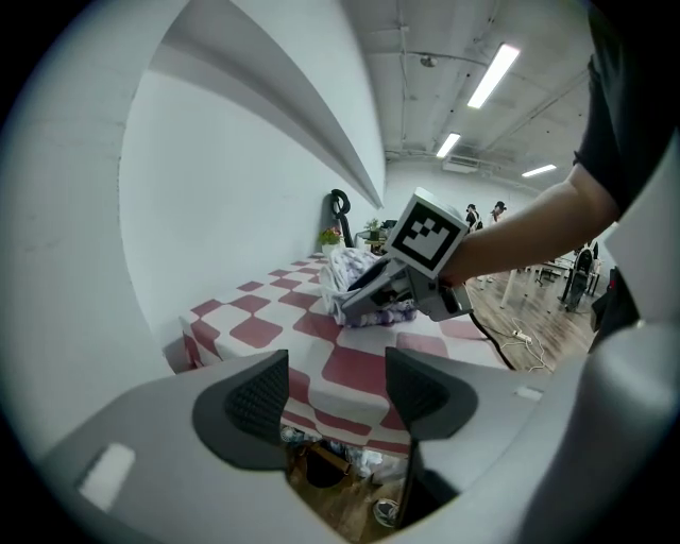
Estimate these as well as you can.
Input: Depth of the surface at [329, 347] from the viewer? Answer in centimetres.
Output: approx. 22.2 cm
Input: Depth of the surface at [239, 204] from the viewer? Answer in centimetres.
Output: approx. 43.3 cm
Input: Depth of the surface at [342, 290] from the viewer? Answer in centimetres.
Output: approx. 29.3 cm
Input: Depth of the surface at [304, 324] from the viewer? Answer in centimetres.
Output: approx. 27.3 cm
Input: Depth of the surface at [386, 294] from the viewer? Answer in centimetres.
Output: approx. 19.9 cm
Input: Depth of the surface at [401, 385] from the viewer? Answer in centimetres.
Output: approx. 6.8 cm
